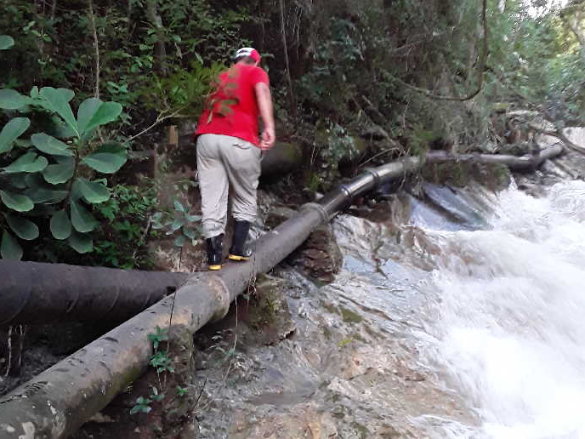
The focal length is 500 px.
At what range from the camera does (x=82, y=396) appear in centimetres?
202

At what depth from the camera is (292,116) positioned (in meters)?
6.63

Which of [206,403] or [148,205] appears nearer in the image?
[206,403]

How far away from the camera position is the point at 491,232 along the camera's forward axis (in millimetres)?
7728

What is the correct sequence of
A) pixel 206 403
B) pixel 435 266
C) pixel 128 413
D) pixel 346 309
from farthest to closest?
pixel 435 266
pixel 346 309
pixel 206 403
pixel 128 413

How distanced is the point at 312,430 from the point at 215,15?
458cm

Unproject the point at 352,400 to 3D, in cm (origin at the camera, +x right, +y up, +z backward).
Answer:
(37, -112, -310)

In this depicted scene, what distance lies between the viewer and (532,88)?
490 inches

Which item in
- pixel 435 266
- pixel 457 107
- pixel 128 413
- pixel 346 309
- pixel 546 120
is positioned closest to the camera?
pixel 128 413

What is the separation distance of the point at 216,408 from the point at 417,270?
3.64 m

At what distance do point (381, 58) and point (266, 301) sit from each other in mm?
4835

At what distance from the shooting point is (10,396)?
1.86 metres

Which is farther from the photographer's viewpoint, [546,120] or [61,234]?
[546,120]

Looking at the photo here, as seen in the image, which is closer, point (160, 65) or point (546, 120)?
point (160, 65)

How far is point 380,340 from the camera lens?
4.08 metres

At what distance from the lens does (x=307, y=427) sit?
2.70 m

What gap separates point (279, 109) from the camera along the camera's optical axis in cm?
648

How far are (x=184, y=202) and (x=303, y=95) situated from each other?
10.1 ft

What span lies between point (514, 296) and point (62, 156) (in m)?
4.68

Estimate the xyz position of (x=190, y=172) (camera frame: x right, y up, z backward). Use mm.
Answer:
(-899, 418, -4445)

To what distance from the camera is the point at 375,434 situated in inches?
110

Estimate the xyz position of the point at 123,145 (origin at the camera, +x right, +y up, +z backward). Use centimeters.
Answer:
(-107, 47, -320)

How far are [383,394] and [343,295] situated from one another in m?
1.45
